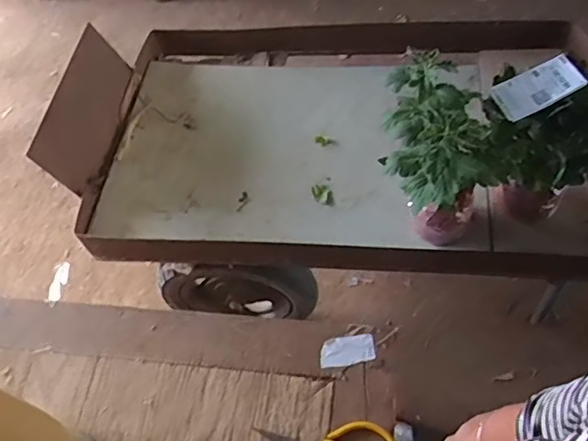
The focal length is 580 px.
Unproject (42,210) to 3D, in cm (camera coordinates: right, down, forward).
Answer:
(-84.4, -3.2, 199.2)

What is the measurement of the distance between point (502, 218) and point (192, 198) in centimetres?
68.2

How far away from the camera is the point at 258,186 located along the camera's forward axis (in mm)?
1316

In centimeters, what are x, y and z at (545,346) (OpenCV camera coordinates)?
(71.9, 36.2, 163.1)

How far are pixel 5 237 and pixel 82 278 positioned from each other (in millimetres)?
384

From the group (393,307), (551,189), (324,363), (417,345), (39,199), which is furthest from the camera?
(39,199)

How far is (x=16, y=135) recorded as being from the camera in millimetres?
2126

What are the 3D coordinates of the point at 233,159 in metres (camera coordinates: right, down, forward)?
(-0.147, -0.149, 1.426)

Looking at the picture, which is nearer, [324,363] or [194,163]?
[324,363]

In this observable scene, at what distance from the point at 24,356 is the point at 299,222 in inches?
23.41

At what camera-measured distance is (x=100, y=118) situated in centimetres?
141.8

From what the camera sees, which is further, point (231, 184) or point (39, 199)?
point (39, 199)

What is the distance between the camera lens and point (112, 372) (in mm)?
926

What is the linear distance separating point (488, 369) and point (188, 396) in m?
0.917

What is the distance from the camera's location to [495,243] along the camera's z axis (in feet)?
4.194

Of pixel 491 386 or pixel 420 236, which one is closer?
pixel 420 236

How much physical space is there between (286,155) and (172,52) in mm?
527

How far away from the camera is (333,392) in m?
0.867

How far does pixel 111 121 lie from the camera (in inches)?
57.03

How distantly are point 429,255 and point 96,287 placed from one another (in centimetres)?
108.0

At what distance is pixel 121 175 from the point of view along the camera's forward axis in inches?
55.91

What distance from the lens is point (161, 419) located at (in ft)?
2.828

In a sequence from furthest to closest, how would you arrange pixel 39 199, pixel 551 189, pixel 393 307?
pixel 39 199, pixel 393 307, pixel 551 189
